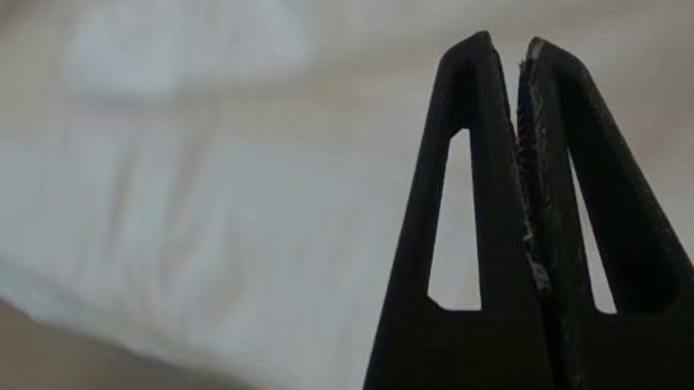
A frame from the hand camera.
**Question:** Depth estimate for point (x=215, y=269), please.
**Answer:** about 41.9 cm

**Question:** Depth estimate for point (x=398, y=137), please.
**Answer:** about 35.4 cm

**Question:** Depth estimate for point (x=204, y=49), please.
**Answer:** about 36.4 cm

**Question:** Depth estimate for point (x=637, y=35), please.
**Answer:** about 28.1 cm

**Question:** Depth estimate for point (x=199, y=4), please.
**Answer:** about 36.7 cm

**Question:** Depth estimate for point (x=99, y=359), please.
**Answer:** about 120.0 cm

